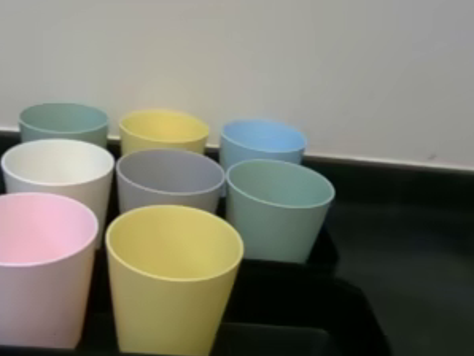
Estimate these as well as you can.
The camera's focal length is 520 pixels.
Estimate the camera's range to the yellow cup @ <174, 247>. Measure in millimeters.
320
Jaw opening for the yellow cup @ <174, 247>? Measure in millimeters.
63
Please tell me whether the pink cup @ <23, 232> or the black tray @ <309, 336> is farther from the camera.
black tray
